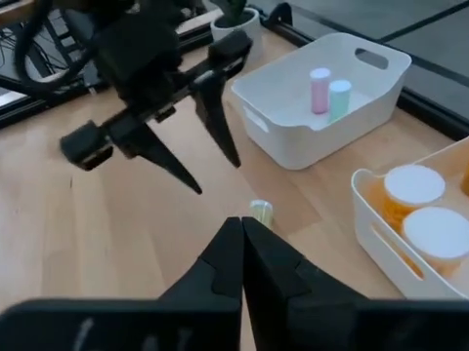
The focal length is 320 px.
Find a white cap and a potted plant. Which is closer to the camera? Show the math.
White cap: pixel (439, 232), depth ≈ 23.8 cm
Potted plant: pixel (241, 18), depth ≈ 61.2 cm
Comparison: 23.8 < 61.2
Closer: white cap
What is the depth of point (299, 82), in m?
0.493
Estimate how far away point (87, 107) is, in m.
0.649
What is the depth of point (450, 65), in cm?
169.8
